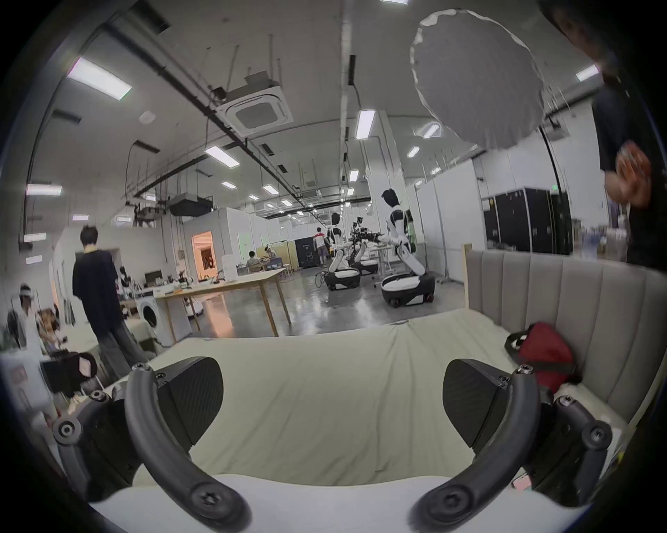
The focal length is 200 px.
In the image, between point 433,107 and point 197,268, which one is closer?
point 433,107

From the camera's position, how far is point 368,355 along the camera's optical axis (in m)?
0.79

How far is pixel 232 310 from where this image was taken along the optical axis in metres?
3.89

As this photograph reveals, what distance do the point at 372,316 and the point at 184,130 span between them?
6.75m

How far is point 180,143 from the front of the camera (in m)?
4.11

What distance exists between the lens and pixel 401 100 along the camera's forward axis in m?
4.39

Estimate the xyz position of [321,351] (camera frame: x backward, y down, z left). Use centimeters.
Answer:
(-89.7, 40.8, 5.7)

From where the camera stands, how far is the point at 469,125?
0.76 metres

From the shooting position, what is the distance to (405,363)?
0.67m

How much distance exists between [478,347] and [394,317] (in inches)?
63.89

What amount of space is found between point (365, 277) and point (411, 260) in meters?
2.35

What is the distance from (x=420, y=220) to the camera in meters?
3.83

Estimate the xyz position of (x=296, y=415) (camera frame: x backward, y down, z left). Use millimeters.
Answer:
(-488, 459, 113)

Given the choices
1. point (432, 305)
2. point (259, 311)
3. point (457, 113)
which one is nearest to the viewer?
point (457, 113)

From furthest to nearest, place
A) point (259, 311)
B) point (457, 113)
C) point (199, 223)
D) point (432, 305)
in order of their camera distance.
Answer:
point (199, 223)
point (259, 311)
point (432, 305)
point (457, 113)

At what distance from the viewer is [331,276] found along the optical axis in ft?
12.62

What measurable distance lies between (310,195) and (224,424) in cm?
887.4

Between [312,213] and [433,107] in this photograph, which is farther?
[312,213]

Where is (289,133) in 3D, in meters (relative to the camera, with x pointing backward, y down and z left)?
(-5.668, -4.585, 1.522)

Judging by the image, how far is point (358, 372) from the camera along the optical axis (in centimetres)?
67.7

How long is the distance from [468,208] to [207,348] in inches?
123.96

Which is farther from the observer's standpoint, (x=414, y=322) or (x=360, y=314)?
(x=360, y=314)

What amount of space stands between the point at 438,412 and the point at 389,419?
13.9 centimetres
